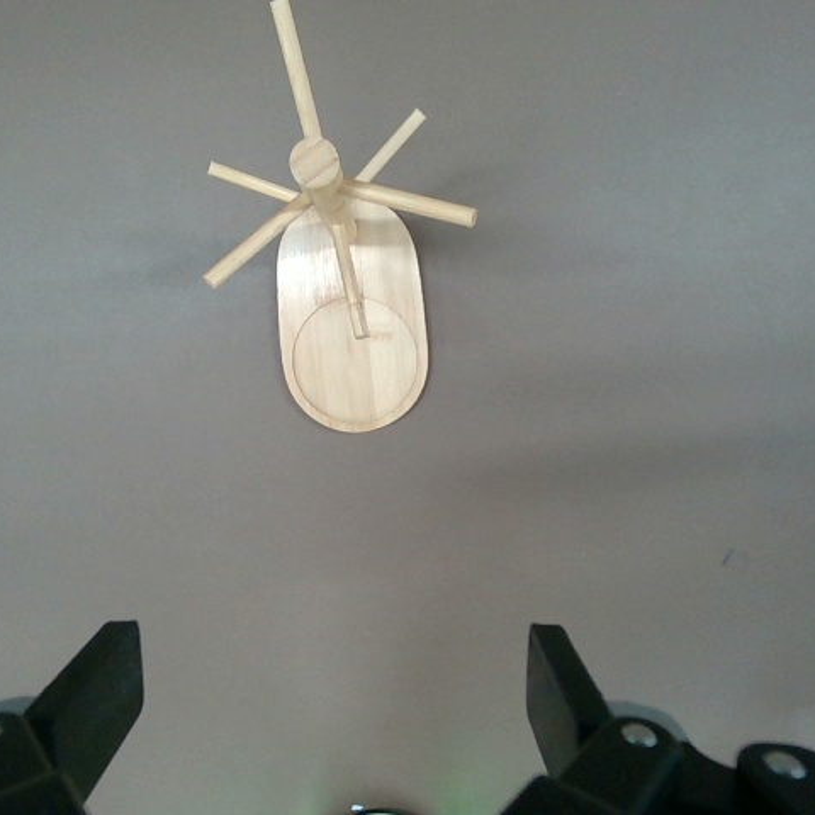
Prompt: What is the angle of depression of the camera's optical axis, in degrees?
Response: 82

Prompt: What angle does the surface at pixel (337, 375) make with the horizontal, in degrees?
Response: 2

